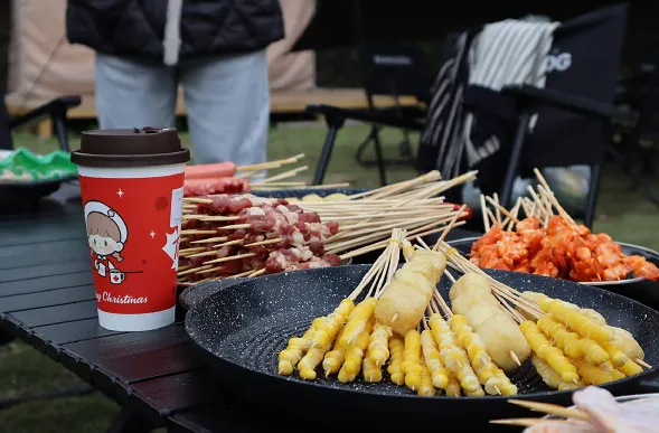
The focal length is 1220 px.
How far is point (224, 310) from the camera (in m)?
0.94
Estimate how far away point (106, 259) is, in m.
0.96
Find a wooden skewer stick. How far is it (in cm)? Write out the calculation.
Pixel: (398, 185)
Edges: (350, 198), (440, 175)
Size in pixels = sqrt((440 - 350)^2 + (198 - 175)^2) = 93 px
Physical size ≈ 10.1 cm
Depth = focal length * physical size / size in pixels = 1220 * 10.1 / 93 = 132.5 cm
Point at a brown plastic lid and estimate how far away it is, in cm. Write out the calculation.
Pixel: (130, 148)
Edges: (71, 153), (187, 149)
Size in pixels = sqrt((187 - 71)^2 + (153 - 149)^2) = 116 px
Physical size ≈ 9.0 cm
Depth = focal length * physical size / size in pixels = 1220 * 9.0 / 116 = 94.7 cm
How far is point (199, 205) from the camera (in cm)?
109.5
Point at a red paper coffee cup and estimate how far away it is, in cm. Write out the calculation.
Pixel: (132, 223)
Edges: (130, 131), (137, 330)
Size in pixels = sqrt((137 - 130)^2 + (330 - 131)^2) = 199 px
Physical size ≈ 15.6 cm
Depth = focal length * physical size / size in pixels = 1220 * 15.6 / 199 = 95.6 cm
